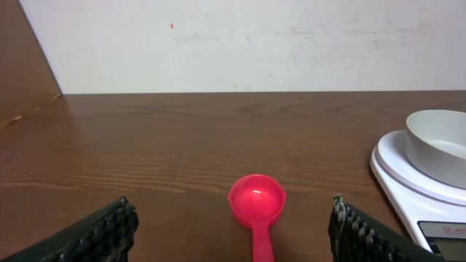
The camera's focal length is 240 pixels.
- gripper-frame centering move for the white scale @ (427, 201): 0.218 metres to the right; 0.114 metres down.
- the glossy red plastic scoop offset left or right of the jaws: 0.029 metres to the right.
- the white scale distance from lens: 0.263 metres.
